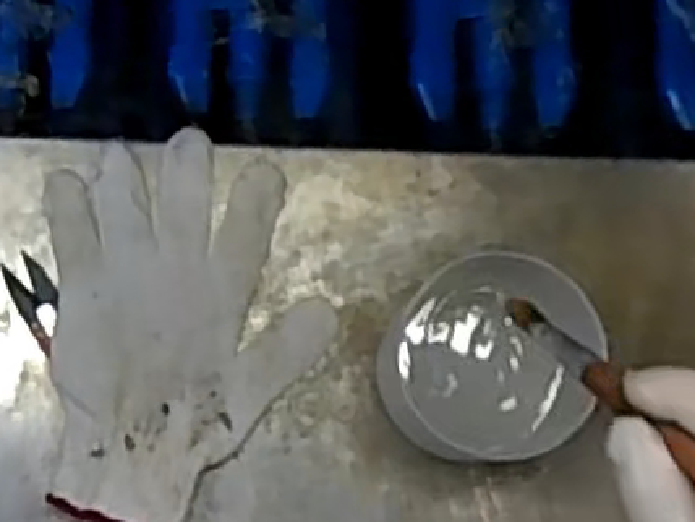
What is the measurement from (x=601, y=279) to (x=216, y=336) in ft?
0.67

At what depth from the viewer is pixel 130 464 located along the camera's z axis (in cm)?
55.0

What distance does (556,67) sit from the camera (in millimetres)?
675

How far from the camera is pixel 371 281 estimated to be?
60.1 centimetres

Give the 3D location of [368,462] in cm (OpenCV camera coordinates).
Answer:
(1.1, 10.4, 58.3)

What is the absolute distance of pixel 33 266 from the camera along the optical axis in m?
0.58

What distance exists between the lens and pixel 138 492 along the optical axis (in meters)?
0.55

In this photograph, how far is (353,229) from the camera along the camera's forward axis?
604mm

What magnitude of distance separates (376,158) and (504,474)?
0.588 feet

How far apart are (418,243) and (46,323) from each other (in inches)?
7.96

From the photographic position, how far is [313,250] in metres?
0.60

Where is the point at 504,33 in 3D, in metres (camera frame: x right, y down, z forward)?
(0.089, -0.131, 0.663)

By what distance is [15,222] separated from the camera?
0.59 meters

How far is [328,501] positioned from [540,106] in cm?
26.3

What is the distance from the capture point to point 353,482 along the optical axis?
0.58m

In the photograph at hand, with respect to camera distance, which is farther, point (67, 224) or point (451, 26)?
point (451, 26)

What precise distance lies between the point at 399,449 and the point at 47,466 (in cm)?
18.2

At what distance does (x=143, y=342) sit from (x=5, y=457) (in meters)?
0.09

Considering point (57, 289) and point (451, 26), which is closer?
point (57, 289)

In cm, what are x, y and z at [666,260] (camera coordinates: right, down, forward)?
(16.5, 0.0, 61.2)
